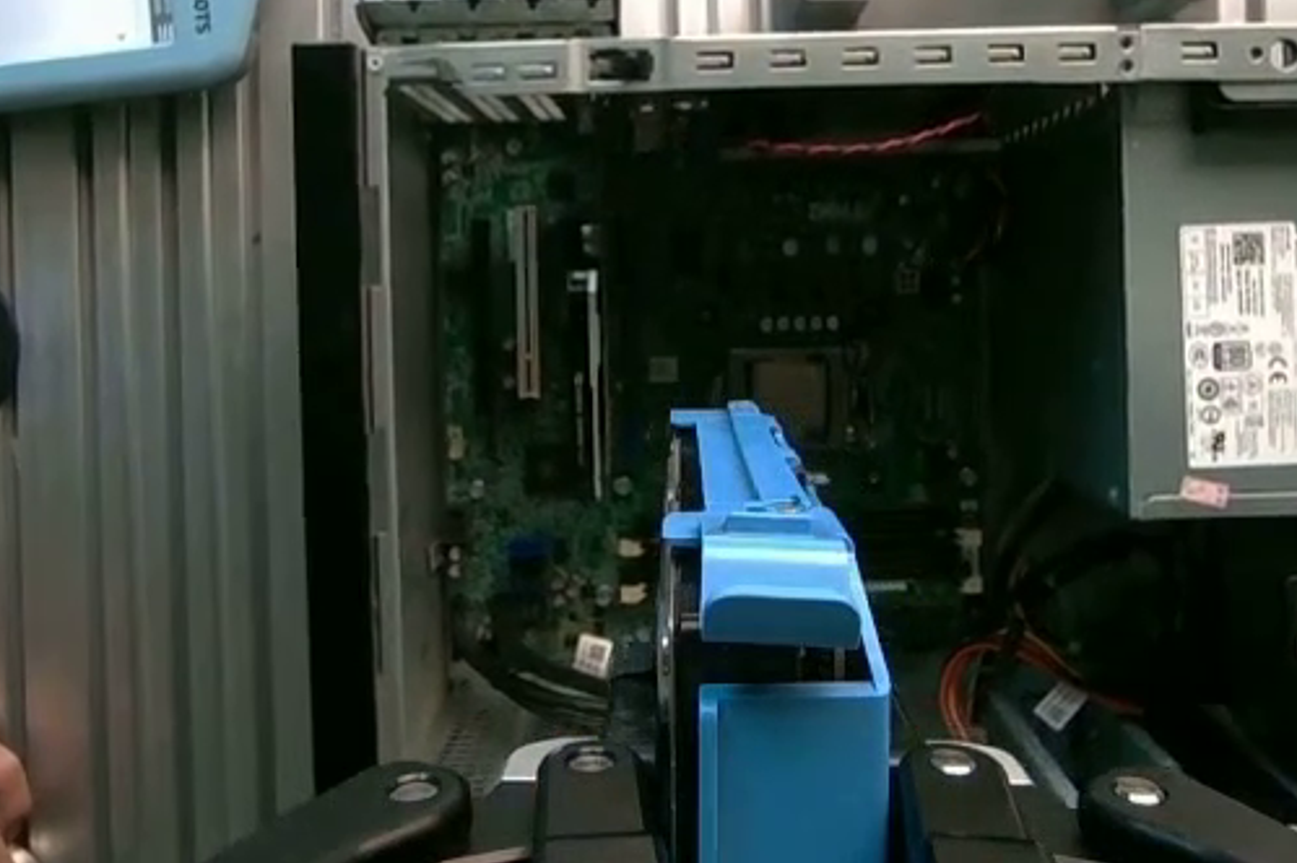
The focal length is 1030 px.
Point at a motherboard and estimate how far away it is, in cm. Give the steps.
Position in the image: (671, 266)
Edges: (442, 400), (985, 392)
Size in the image = sqrt((985 - 442)^2 + (400 - 392)^2) = 543 px
Actual size: about 24.7 cm
Depth = focal length * actual size / size in the image = 1030 * 24.7 / 543 = 46.9 cm
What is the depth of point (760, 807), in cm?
11.1
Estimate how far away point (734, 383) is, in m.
0.461
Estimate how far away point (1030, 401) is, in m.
0.427
